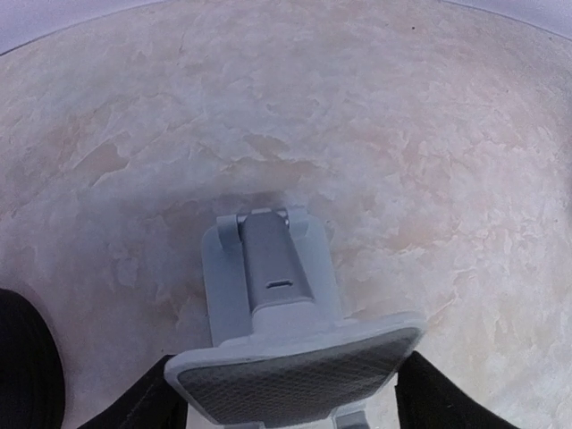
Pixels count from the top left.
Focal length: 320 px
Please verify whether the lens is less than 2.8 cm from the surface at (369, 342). No
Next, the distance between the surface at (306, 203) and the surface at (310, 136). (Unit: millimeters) The distance is about 47 mm.
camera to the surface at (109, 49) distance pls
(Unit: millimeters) I'd say 225 mm.
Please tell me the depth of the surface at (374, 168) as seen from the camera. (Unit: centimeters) 19 cm or so.
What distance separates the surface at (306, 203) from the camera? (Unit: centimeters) The surface at (306, 203) sits about 18 cm away.
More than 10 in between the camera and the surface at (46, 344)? No
